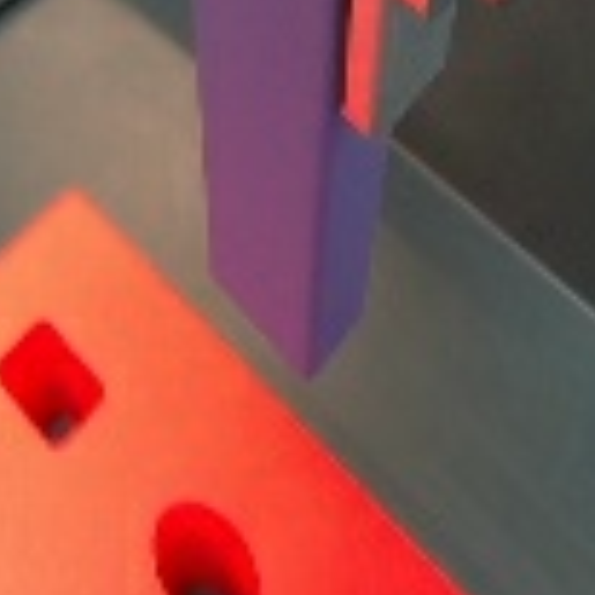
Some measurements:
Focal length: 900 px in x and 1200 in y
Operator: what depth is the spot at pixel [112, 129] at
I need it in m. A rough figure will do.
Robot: 0.43 m.
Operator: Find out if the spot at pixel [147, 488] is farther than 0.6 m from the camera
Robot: No
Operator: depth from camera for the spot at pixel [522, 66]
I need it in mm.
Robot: Maybe 373 mm.
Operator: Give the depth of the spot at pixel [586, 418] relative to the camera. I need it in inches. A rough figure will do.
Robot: Roughly 15 in from the viewpoint.
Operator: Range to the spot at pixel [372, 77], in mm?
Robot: It's about 132 mm away.
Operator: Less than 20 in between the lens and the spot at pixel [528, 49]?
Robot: Yes
